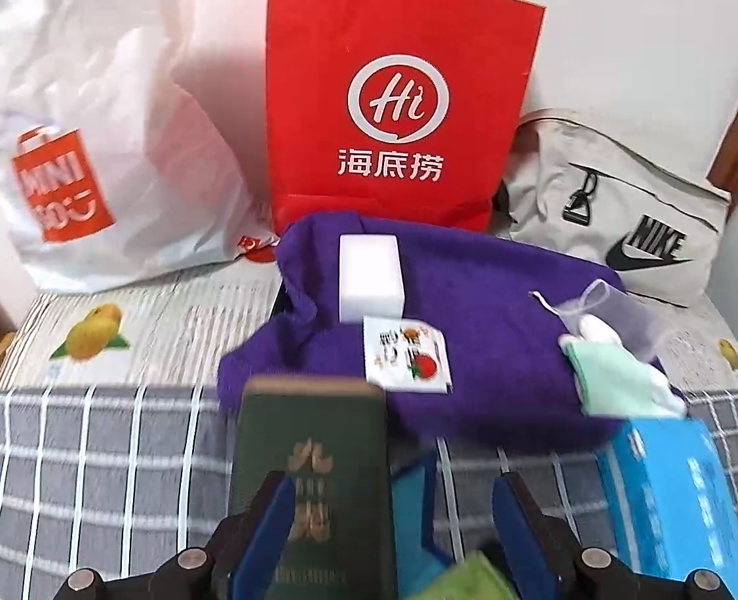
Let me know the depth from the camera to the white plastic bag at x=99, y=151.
Roughly 22.6 cm.

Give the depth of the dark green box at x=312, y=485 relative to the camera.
Roughly 16.9 cm.

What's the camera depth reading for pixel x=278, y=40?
Roughly 27.8 cm.

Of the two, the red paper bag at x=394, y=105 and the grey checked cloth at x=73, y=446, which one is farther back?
The red paper bag.

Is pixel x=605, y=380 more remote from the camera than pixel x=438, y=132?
No.

